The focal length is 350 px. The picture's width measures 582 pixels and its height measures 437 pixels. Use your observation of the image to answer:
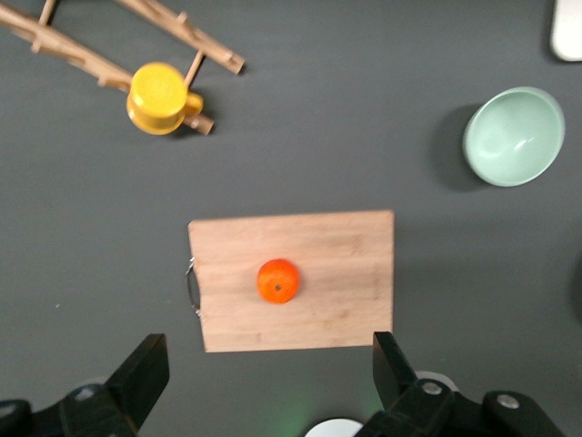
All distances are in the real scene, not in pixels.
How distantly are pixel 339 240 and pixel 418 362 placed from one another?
0.928 ft

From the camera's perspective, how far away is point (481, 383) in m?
0.65

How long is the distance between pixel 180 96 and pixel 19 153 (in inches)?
12.40

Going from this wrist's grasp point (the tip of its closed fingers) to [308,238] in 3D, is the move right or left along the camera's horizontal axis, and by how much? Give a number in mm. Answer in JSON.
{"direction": "right", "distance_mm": 35}

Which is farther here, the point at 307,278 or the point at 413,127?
the point at 307,278

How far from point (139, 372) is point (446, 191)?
0.55m

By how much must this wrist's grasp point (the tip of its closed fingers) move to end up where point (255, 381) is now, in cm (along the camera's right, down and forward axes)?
(-6.1, 23.4, 48.8)

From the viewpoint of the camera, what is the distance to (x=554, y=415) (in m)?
0.67

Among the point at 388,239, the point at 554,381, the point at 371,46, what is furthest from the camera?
the point at 554,381

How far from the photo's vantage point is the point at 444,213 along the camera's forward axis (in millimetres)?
577

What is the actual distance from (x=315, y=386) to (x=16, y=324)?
54.9 cm

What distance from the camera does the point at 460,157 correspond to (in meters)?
0.56

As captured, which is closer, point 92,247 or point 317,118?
point 317,118

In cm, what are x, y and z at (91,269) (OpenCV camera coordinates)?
(-34.7, 8.2, 60.1)

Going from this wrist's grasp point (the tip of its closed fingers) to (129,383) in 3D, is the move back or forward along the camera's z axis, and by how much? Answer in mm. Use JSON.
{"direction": "back", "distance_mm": 48}

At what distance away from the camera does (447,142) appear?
0.55m

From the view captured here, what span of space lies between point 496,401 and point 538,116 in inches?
21.48

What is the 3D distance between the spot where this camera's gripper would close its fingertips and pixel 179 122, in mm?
414

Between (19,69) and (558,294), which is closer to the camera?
(19,69)

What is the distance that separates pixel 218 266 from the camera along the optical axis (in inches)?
23.08

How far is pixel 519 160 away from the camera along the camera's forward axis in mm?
533

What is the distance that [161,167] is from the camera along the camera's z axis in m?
0.56

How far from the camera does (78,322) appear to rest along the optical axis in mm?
624

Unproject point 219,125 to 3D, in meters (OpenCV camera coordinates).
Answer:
(-0.115, -0.150, 0.545)

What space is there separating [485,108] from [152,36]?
0.50 m

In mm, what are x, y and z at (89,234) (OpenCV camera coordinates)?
(-342, 20, 586)

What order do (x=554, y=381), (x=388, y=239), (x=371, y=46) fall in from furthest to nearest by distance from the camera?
(x=554, y=381), (x=388, y=239), (x=371, y=46)
